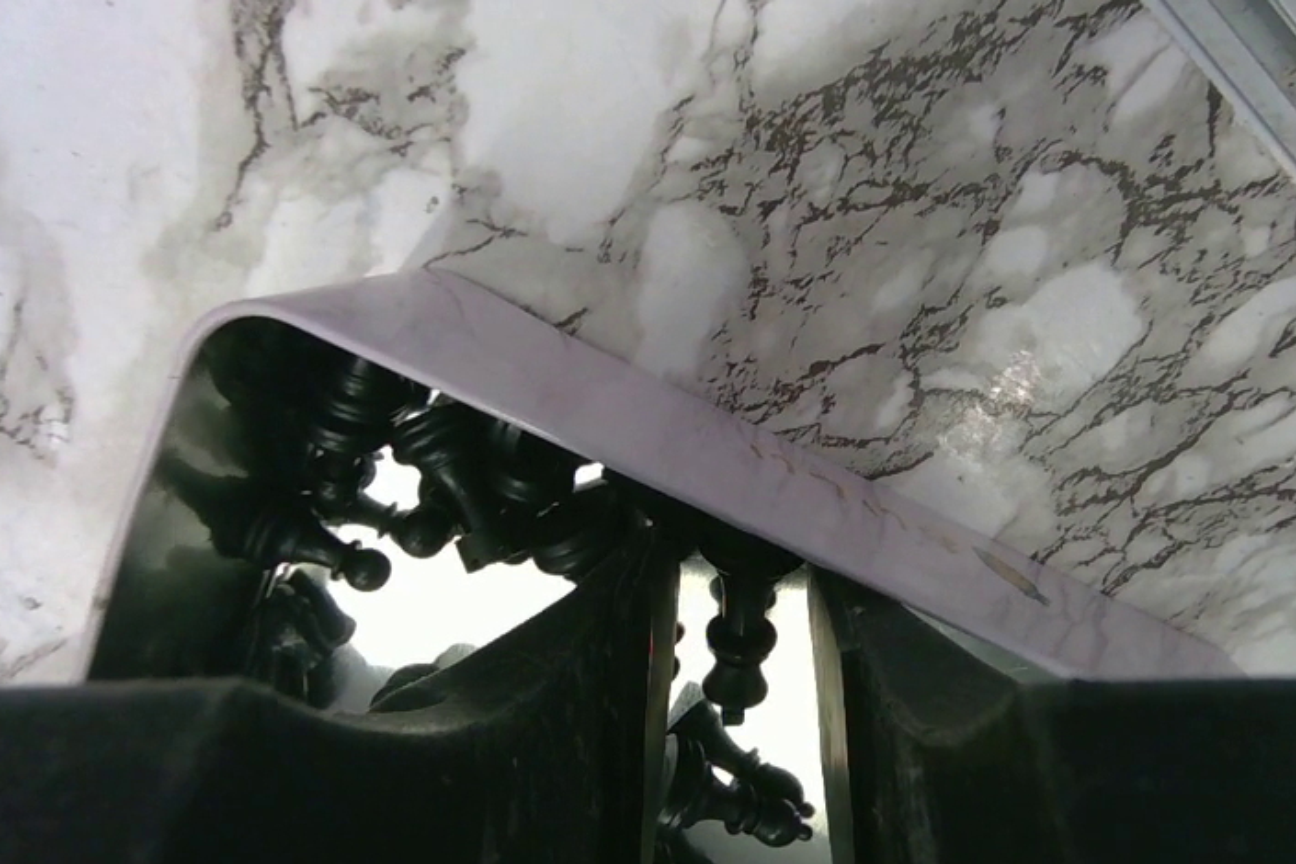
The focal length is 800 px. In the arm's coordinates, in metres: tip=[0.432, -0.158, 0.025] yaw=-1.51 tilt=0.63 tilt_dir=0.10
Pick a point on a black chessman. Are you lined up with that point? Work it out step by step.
Black chessman: at (749, 561)
Going straight down, the gripper lands at: (739, 547)
Gap right in the image: about 0.002 m
Gap up in the image: about 0.001 m
Image right, in the arm's axes = (cos(yaw), sin(yaw)) = (cos(-1.51), sin(-1.51)) = (0.061, -0.998)
Image up, in the arm's axes = (-sin(yaw), cos(yaw)) = (0.998, 0.061)
Move = gap right * image right + gap up * image up = 0.002 * (0.061, -0.998) + 0.001 * (0.998, 0.061) = (0.001, -0.002) m
Goal = tip + move = (0.432, -0.158) + (0.001, -0.002) = (0.433, -0.160) m
Length of the move = sqrt(0.001^2 + (-0.002)^2) = 0.002 m
Lined up (within 0.02 m)? 0.002 < 0.02, so yes
